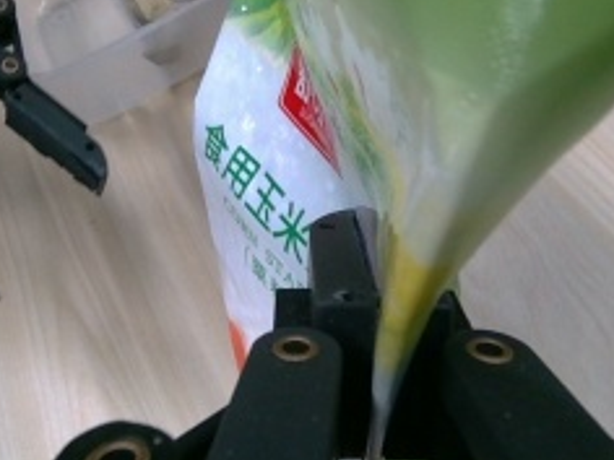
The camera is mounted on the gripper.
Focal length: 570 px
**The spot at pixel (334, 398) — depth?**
About 62mm from the camera.

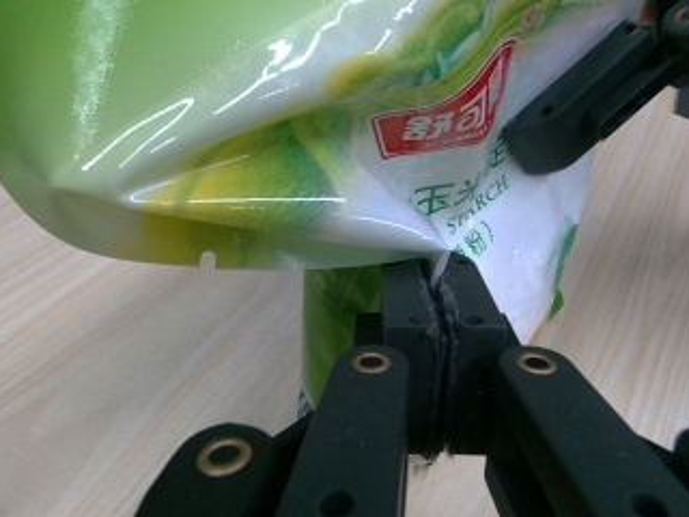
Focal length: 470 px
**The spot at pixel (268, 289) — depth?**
About 215mm from the camera.

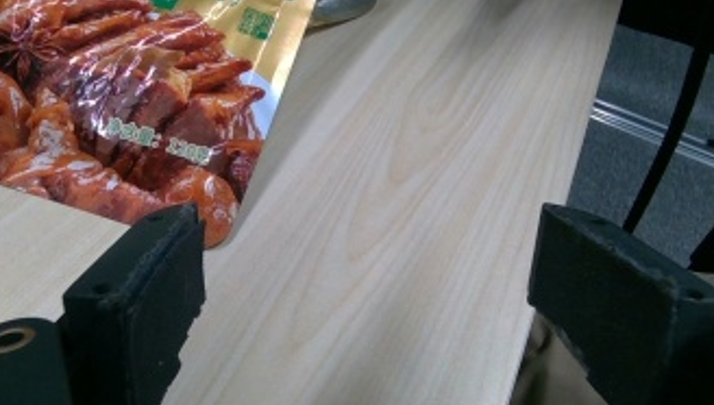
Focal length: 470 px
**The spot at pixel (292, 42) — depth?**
About 206mm from the camera.

